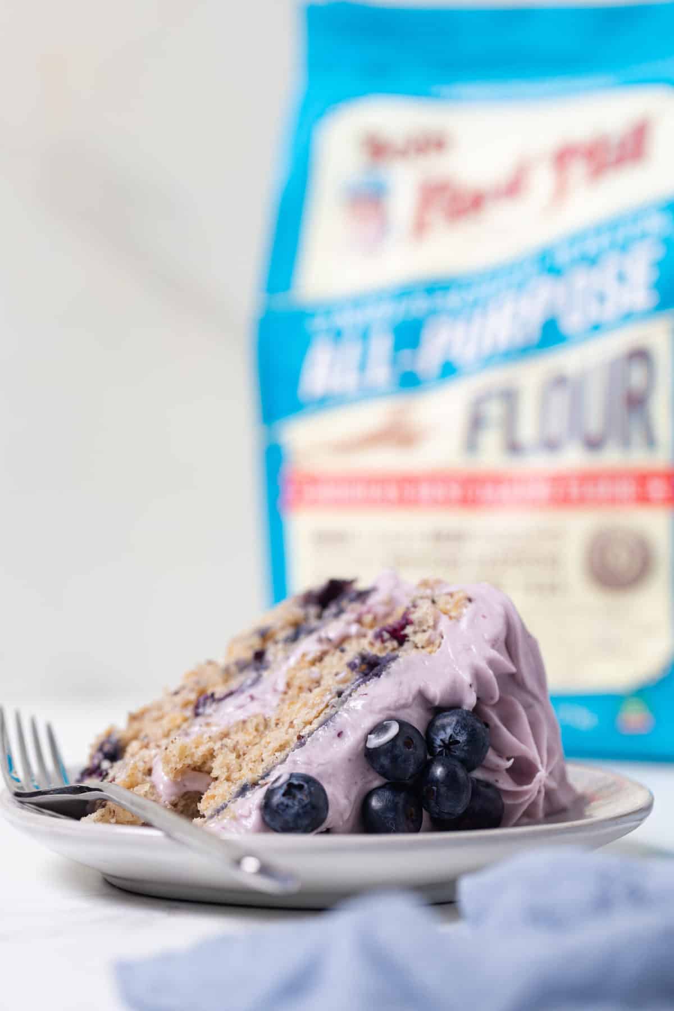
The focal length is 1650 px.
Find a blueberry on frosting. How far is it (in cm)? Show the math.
Location: (477, 810)
Edges: (441, 831), (499, 793)
Span in the image = sqrt((499 - 441)^2 + (831 - 793)^2) = 69 px
True span ≈ 1.7 cm
Distance from the camera = focal length * true span / span in the image = 1650 * 1.7 / 69 = 40.7 cm
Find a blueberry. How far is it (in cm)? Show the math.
Location: (294, 804)
Edges: (262, 811), (327, 797)
Span in the image = sqrt((327 - 262)^2 + (811 - 797)^2) = 66 px
True span ≈ 1.5 cm
Distance from the camera = focal length * true span / span in the image = 1650 * 1.5 / 66 = 37.5 cm
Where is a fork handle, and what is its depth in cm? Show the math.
Location: (176, 831)
Edges: (14, 793), (299, 886)
Span in the image = sqrt((299 - 14)^2 + (886 - 793)^2) = 300 px
True span ≈ 6.3 cm
Distance from the camera = focal length * true span / span in the image = 1650 * 6.3 / 300 = 34.6 cm
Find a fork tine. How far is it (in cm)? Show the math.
Location: (24, 753)
Edges: (16, 710), (33, 788)
Span in the image = sqrt((33 - 16)^2 + (788 - 710)^2) = 80 px
True span ≈ 2.2 cm
Distance from the camera = focal length * true span / span in the image = 1650 * 2.2 / 80 = 45.4 cm
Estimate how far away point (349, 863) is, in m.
0.347
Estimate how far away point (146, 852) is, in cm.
35.8
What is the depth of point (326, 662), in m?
0.440
